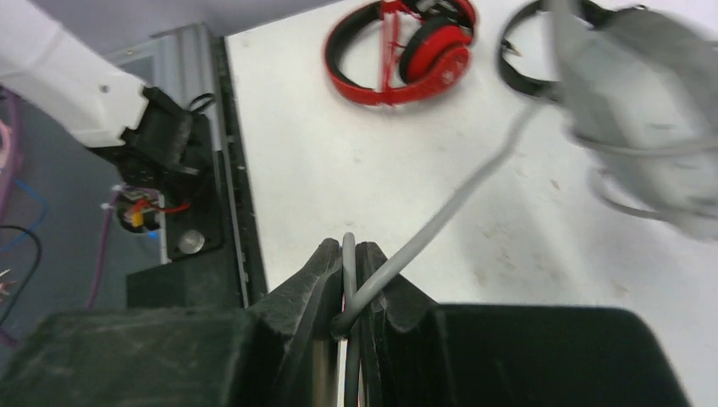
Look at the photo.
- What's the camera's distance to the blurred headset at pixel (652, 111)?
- 16.2 cm
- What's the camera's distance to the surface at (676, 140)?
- 16.1 cm
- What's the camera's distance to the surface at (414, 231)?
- 41.7 cm
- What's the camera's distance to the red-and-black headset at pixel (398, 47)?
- 45.4 cm
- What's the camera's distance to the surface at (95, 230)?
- 46.7 cm
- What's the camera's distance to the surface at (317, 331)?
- 7.6 cm
